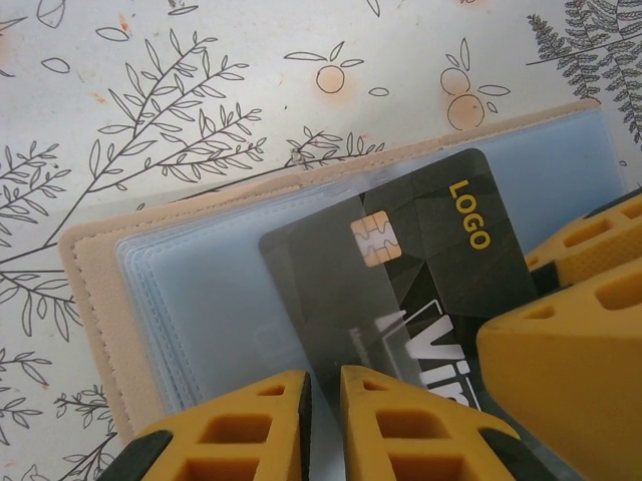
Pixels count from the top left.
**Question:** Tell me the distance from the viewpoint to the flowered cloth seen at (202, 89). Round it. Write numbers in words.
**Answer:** ten centimetres

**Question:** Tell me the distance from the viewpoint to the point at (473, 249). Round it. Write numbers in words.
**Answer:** eight centimetres

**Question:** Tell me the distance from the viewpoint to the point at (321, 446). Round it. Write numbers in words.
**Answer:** ten centimetres

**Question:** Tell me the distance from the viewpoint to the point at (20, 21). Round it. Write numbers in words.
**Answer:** ten centimetres

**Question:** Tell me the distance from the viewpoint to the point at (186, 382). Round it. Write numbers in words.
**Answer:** nine centimetres

